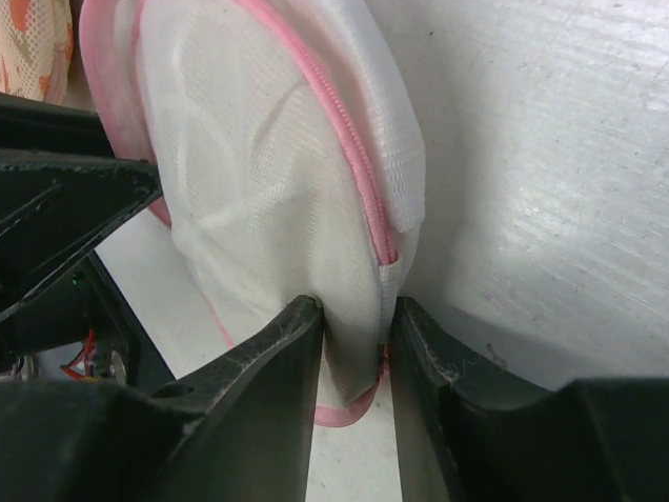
<question>What about the bag near (247, 85), within 0.06 meters of the jaw tips? Yes or no?</question>
<answer>no</answer>
